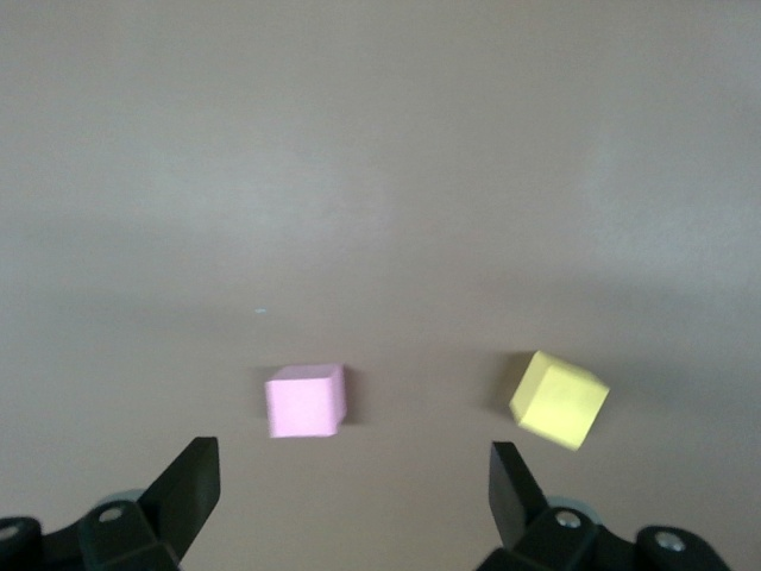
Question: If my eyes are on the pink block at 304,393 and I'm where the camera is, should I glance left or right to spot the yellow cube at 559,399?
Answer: Right.

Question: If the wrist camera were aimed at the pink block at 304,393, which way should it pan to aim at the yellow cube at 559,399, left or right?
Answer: Right.

